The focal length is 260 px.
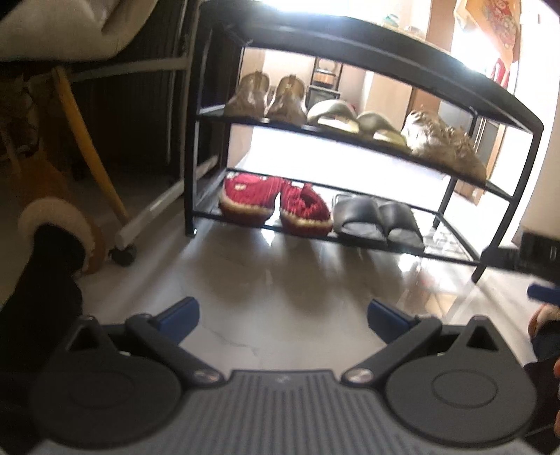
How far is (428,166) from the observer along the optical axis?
435mm

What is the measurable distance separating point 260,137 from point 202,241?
1.153 metres

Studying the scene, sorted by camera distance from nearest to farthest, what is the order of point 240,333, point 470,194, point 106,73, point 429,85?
point 240,333
point 106,73
point 429,85
point 470,194

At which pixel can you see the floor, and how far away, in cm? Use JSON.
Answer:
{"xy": [280, 290], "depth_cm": 45.0}

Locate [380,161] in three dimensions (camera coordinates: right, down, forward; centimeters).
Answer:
(66.9, -52.0, 161.4)

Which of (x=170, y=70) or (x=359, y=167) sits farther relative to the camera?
(x=359, y=167)

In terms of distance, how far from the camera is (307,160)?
1232 mm

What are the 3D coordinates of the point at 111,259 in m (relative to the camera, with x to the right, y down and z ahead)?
(-0.331, 0.041, 0.426)

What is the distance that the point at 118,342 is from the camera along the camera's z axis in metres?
0.078

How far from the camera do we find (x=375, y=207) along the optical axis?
55.6cm

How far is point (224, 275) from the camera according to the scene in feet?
1.502

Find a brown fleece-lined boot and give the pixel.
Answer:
[54, 210]

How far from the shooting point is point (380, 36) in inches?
12.22

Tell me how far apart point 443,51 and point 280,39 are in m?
0.352

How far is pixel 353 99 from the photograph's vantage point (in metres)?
2.638

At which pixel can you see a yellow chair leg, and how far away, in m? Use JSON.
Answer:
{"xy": [85, 142], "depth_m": 0.346}

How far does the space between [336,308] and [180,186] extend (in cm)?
43.6

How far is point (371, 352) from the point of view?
362 mm

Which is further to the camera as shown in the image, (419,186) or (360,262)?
(419,186)

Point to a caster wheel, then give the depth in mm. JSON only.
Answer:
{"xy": [124, 253], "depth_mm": 408}

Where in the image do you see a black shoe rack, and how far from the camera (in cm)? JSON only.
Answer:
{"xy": [368, 52], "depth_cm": 41.6}

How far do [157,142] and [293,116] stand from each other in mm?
379
